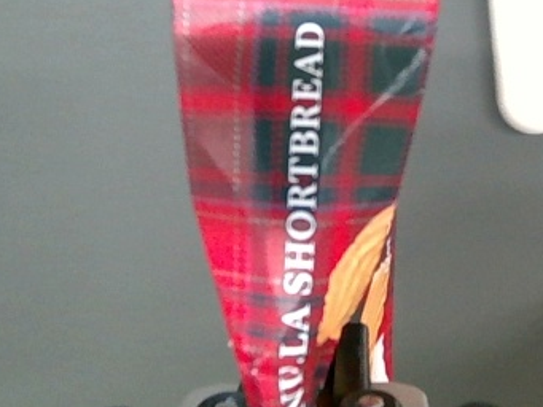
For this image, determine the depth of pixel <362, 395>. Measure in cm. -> The depth is 12.1 cm.
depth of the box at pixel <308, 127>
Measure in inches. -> It's about 3.5 in away.
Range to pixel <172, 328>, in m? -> It's about 0.576 m away.
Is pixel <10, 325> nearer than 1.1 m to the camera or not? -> yep
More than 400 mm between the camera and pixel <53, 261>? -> yep
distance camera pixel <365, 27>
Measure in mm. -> 85 mm from the camera.
